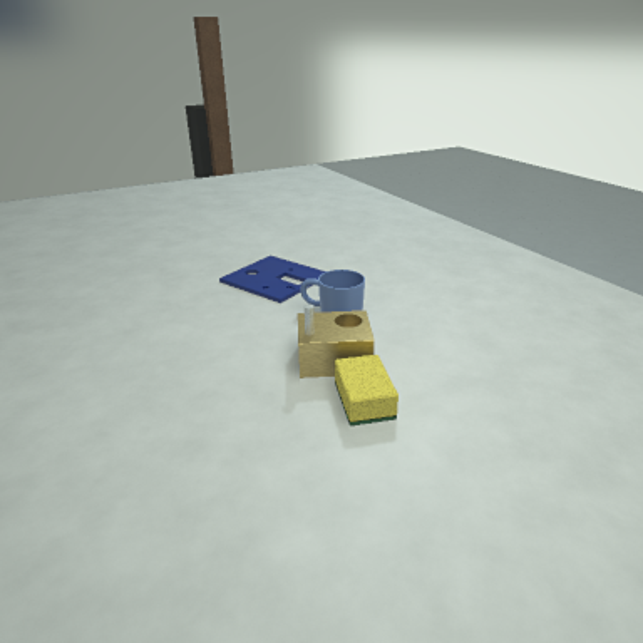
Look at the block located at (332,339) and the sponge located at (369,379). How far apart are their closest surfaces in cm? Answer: 0.8
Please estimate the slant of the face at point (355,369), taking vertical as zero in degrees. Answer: 90
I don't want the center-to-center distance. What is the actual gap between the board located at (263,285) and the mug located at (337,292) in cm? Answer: 5.1
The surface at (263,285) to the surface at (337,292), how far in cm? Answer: 20.0
